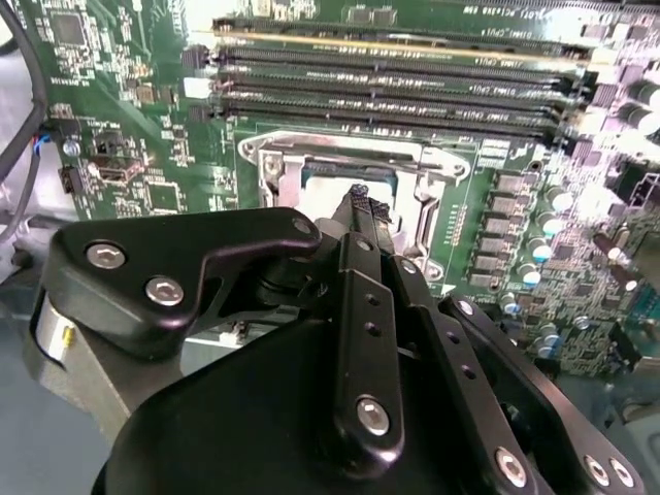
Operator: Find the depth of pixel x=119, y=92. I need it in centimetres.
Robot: 17.8cm.
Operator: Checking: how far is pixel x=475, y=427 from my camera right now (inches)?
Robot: 2.7in.
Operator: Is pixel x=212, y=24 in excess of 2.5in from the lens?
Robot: Yes.
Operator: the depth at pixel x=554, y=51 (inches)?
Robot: 5.9in.
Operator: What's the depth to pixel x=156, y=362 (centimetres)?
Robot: 7.1cm.
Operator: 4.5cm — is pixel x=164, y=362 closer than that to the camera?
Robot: No.
